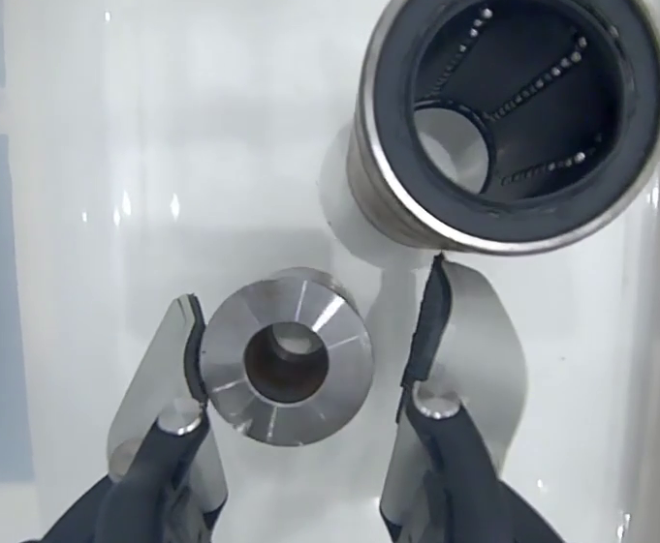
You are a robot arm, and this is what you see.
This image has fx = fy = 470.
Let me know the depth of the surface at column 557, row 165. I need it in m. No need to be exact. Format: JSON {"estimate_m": 0.09}
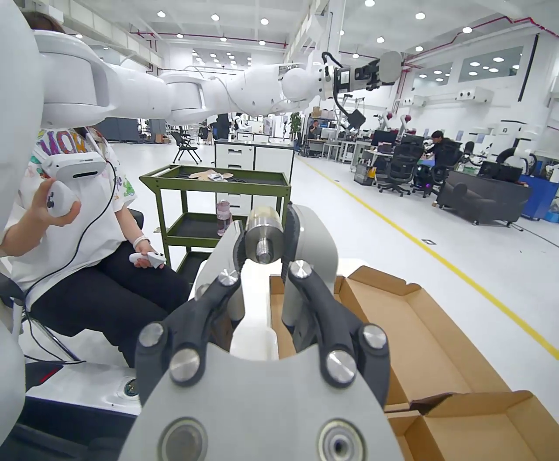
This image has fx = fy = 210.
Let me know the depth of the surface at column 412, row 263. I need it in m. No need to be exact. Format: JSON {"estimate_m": 1.82}
